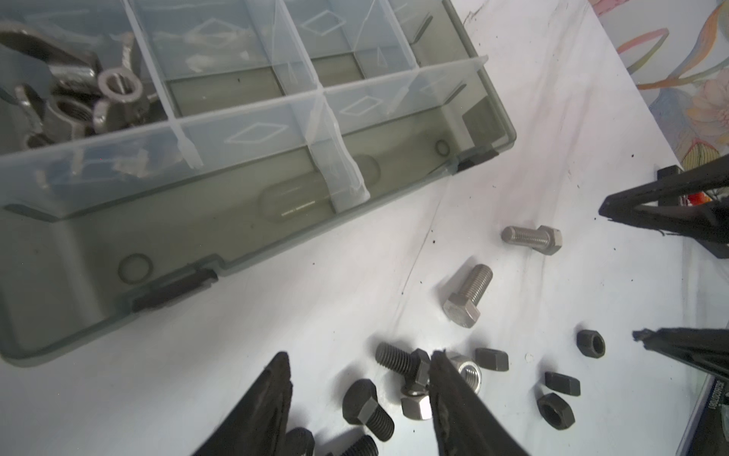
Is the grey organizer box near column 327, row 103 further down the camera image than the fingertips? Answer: No.
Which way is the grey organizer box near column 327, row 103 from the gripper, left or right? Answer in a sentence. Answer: To line up with the grey organizer box near column 327, row 103, the gripper must shift left.
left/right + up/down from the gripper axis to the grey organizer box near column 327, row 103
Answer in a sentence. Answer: The in-plane displacement from the gripper axis to the grey organizer box near column 327, row 103 amounts to 1.6 centimeters to the left and 7.9 centimeters up.
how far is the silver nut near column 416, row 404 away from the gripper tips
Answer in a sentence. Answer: The silver nut near column 416, row 404 sits 9.1 centimeters from the gripper's fingertips.
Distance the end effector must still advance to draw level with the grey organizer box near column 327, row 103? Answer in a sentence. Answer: The fingertips would draw level with the grey organizer box near column 327, row 103 after a forward move of 9.2 centimeters.
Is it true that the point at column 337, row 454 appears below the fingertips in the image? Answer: Yes.
